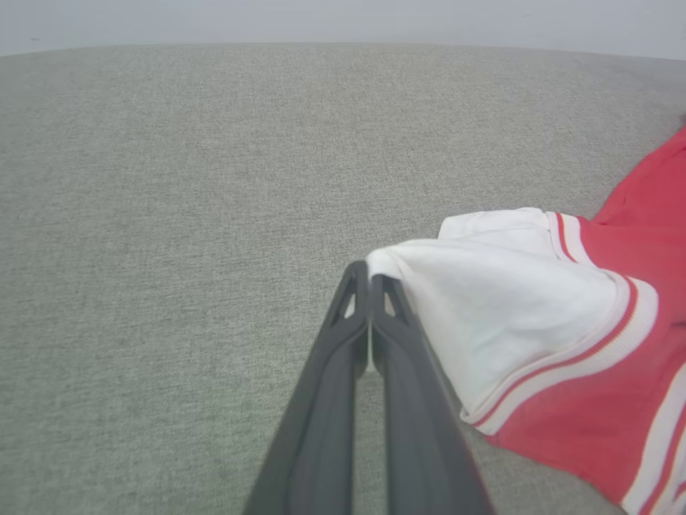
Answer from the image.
### Checking: how far is the spot at pixel (344, 99) from my camera right now?
27.6 cm

### Checking: how far is the spot at pixel (249, 121) from my camera right now?
25.4 cm

### Checking: how far is the spot at pixel (197, 497) from my camera right now?
13.3 cm

